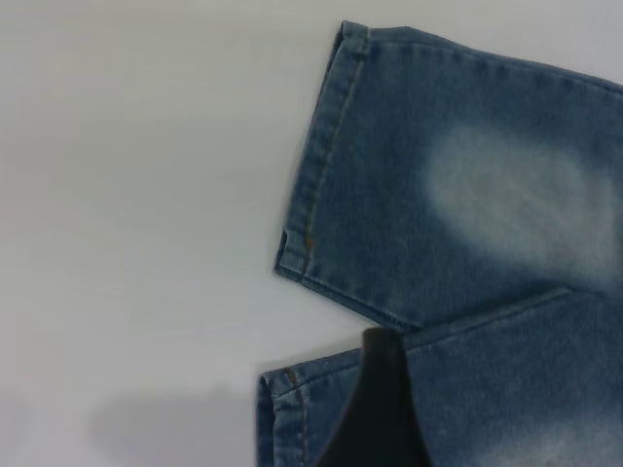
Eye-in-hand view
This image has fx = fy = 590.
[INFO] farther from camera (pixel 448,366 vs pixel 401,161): Pixel 401,161
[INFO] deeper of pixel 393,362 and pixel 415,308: Pixel 415,308
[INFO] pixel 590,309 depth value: 38.7 centimeters
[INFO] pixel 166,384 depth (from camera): 33.7 centimeters
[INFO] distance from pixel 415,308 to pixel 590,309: 11.5 centimeters
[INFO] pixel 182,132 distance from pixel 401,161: 14.8 centimeters
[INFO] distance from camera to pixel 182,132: 39.0 centimeters
